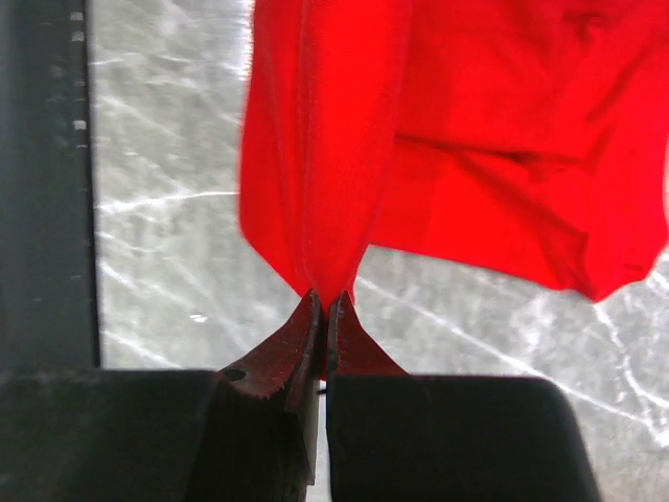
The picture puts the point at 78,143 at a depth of 266 millimeters.
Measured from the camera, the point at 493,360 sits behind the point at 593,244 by 40 millimeters.
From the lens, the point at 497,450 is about 30 millimeters away.
